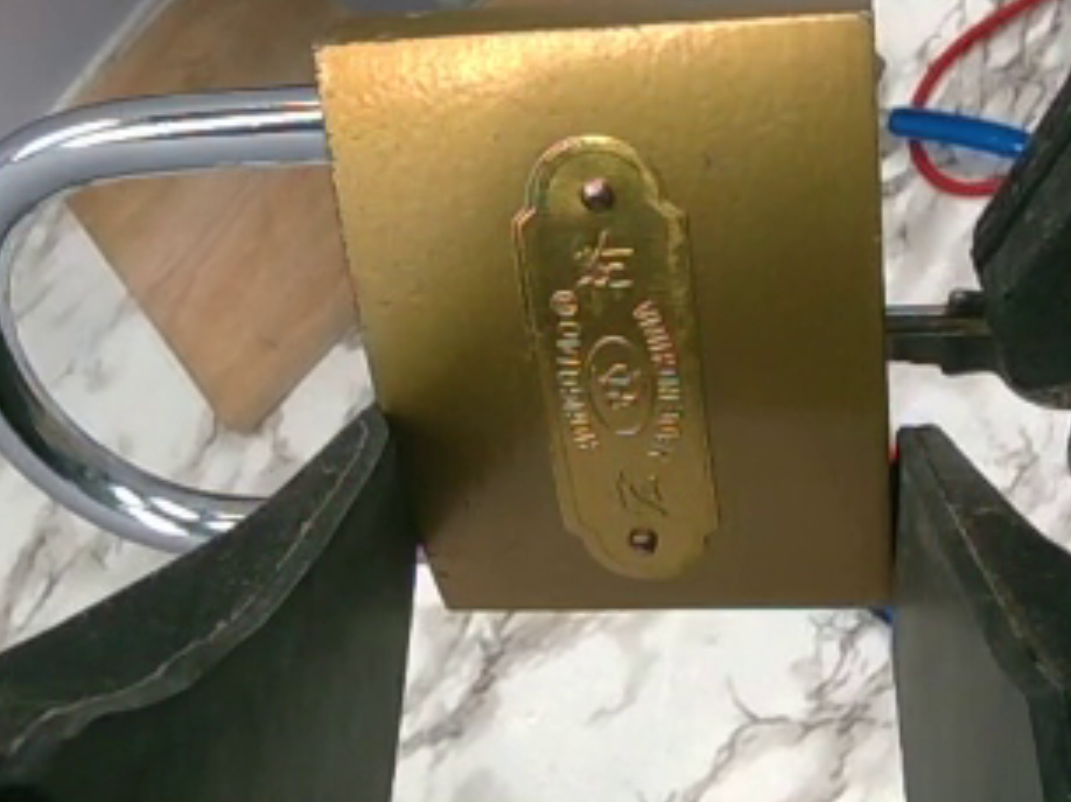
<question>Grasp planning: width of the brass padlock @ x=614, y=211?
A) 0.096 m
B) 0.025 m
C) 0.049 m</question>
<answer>C) 0.049 m</answer>
